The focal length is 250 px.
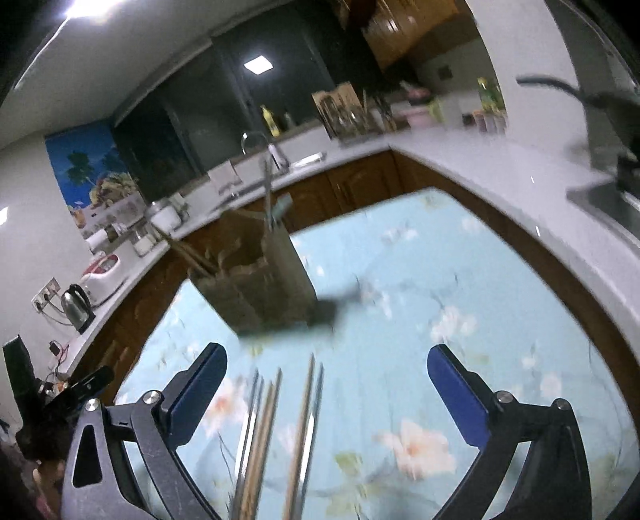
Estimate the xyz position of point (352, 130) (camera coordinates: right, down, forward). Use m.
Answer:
(0.170, -0.922, 1.375)

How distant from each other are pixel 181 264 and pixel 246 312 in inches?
54.08

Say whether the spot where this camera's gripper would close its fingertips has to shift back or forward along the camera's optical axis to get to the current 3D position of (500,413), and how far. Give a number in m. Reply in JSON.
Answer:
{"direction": "back", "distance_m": 0.076}

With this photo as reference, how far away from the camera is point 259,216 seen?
1.061 ft

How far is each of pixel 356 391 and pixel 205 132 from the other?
2.23m

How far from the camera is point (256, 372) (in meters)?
0.30

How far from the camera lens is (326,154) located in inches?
58.39

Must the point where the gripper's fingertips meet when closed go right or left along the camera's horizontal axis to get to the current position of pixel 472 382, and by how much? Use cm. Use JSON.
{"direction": "right", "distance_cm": 5.1}

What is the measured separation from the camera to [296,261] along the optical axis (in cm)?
34.2

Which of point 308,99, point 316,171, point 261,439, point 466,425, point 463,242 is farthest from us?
point 308,99

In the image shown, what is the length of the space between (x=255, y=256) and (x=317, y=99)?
4.877ft

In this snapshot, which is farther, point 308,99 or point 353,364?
point 308,99

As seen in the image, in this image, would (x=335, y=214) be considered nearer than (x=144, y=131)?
Yes

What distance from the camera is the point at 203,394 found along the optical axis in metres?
0.08

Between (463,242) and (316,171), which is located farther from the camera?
(316,171)

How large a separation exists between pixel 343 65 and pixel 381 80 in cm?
31.1

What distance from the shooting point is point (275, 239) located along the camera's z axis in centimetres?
30.0

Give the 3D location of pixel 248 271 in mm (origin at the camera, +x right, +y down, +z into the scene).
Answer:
(-96, -5, 297)

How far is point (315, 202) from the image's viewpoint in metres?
1.29

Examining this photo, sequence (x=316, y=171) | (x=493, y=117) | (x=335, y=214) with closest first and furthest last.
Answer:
(x=493, y=117), (x=316, y=171), (x=335, y=214)

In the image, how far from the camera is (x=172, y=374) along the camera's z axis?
0.36 m

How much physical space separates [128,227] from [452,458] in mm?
2413

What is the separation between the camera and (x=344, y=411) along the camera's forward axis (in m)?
0.22

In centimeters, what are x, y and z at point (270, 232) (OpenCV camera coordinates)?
(-6.7, -5.1, 29.4)

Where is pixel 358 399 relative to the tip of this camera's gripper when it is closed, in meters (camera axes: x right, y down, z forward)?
(0.032, 0.089, 0.095)

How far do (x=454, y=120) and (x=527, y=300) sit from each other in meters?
1.05

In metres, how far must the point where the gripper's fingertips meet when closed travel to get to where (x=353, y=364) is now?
0.15
